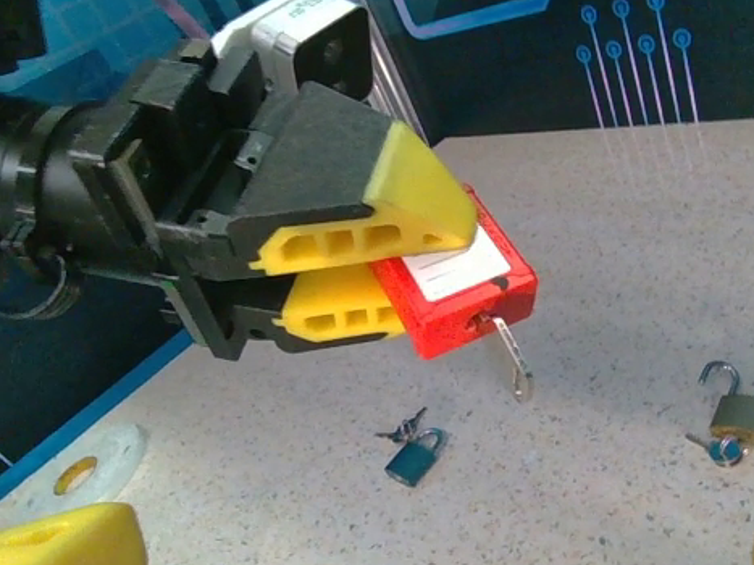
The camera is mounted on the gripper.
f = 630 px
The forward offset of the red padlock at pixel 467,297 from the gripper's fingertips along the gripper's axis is 93mm.
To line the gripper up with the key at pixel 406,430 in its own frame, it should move 25mm to the left and 200mm down.
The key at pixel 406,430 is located 349mm from the end effector's fingertips.
